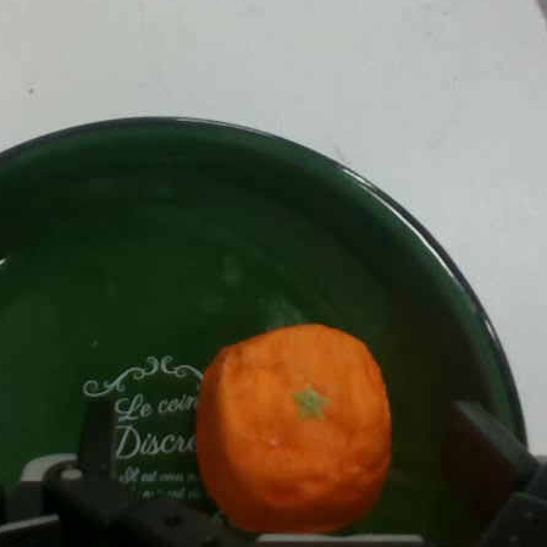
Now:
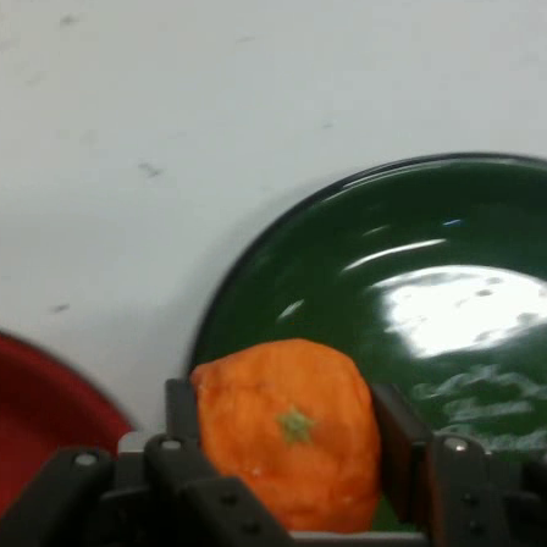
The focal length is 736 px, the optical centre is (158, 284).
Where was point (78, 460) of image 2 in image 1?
on the gripper
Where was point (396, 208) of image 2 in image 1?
[75, 181]
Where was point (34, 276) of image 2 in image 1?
out of view
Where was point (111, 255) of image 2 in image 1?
out of view
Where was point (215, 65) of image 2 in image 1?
out of view
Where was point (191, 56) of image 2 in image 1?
out of view
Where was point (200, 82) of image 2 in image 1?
out of view
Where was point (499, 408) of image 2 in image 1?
[180, 404]
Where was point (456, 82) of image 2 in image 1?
[170, 37]
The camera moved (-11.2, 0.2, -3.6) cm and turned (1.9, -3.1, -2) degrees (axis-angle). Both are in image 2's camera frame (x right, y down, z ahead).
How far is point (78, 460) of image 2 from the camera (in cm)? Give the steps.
In image 1: it moves with the camera, so can't triangulate
Depth by eye ≈ 13.4 cm
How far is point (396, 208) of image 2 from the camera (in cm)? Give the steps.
In image 1: (75, 181)
Lens distortion: small
Without the rotation = (75, 181) rotated by (-1.9, 3.1, 2) degrees = (119, 204)
Shift in x = 119 - 396 = -277 px
Pixels from centre = 119 - 158 = -39 px
Depth = (focal length × move right - pixels from centre × move ahead) / shift = (736 × (-11.2) - (-39) × (-3.6)) / (-277) = (-8243.2 - 140.4) / (-277) = -8383.6 / (-277) = 30.3 cm
